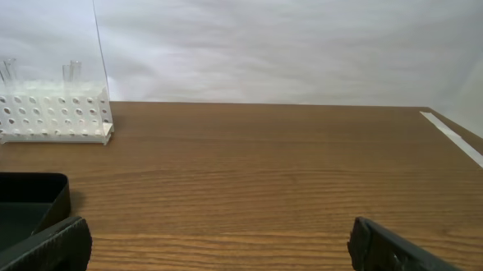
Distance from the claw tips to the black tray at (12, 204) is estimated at 34.7 cm.
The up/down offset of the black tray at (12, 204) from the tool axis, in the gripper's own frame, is 14.2 cm down.
